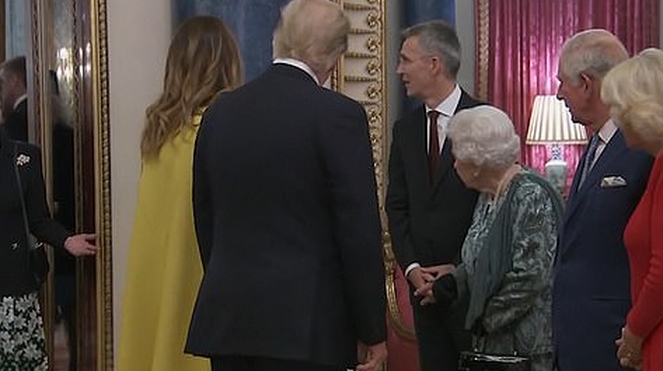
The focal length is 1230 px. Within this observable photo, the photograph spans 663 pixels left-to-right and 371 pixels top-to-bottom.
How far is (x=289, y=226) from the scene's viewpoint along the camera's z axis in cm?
299

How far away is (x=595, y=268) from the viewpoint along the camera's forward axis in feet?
9.89

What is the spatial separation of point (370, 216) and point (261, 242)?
0.27 metres

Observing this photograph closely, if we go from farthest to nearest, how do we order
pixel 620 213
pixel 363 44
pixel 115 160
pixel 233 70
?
pixel 363 44 → pixel 115 160 → pixel 233 70 → pixel 620 213

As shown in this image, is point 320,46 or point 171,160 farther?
point 171,160

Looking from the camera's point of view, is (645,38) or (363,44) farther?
(645,38)

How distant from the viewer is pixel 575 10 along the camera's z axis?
23.3ft

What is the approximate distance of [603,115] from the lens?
3.17 m

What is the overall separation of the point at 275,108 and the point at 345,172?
239 mm

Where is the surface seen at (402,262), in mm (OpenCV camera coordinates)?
(242, 261, 4162)

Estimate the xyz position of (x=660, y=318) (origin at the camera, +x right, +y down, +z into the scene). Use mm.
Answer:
(761, 307, 2821)

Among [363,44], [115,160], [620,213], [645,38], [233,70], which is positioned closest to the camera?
[620,213]

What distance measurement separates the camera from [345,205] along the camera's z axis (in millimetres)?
2973

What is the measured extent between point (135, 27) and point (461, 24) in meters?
2.92

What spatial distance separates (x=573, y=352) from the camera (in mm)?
3032

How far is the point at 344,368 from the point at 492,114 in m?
1.05

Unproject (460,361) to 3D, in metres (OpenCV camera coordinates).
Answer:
(0.40, 0.55, 3.80)

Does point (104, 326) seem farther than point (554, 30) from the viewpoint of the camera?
No

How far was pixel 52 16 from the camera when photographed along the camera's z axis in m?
5.06

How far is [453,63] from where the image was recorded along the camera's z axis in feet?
13.9

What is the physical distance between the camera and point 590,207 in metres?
3.02

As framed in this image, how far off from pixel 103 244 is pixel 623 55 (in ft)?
7.08

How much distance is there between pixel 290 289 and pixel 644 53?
1.02 meters
